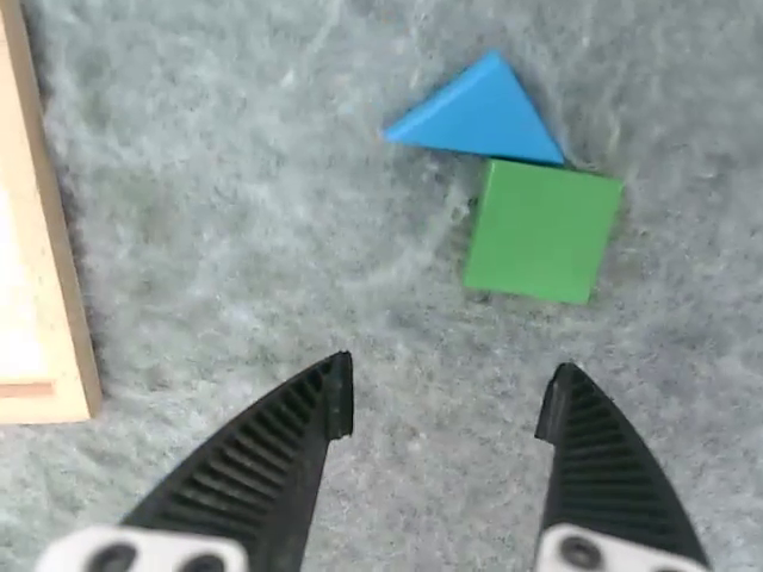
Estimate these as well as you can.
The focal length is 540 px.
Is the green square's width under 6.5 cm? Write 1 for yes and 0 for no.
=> 1
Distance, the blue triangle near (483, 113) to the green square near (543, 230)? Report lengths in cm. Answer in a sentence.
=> I get 4 cm.
